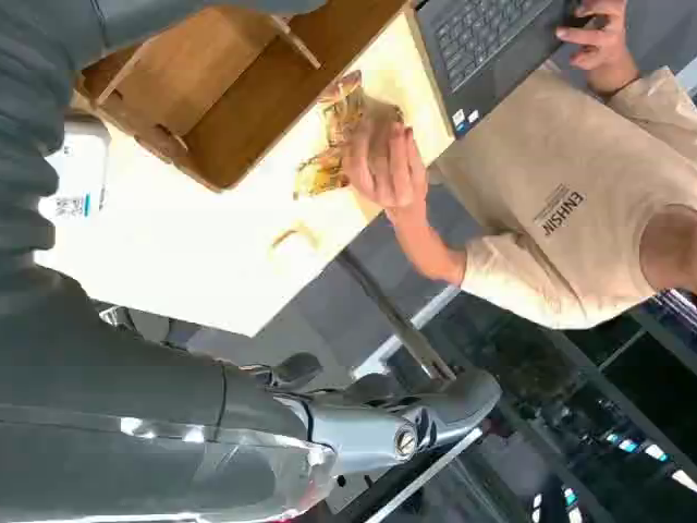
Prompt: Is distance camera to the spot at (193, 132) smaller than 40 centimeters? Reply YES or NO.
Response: YES

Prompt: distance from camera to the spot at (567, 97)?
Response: The spot at (567, 97) sits about 85.5 centimeters away.

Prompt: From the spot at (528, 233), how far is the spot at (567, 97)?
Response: About 26.5 centimeters apart.

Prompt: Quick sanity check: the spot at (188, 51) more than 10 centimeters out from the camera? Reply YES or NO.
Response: YES

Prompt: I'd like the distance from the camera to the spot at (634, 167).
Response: Somewhere near 77.7 centimeters.

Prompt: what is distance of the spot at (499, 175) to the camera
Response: Looks like 89.2 centimeters.

